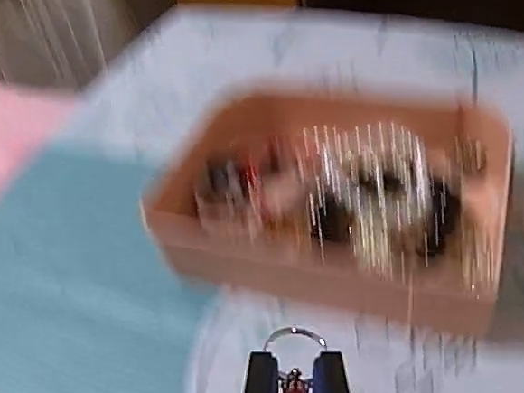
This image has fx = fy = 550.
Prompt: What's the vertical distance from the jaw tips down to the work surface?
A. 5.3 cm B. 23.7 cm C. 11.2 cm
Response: C

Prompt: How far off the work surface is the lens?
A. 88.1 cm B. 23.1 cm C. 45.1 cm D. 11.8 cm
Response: B

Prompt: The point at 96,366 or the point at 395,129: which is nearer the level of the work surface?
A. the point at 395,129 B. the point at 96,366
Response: B

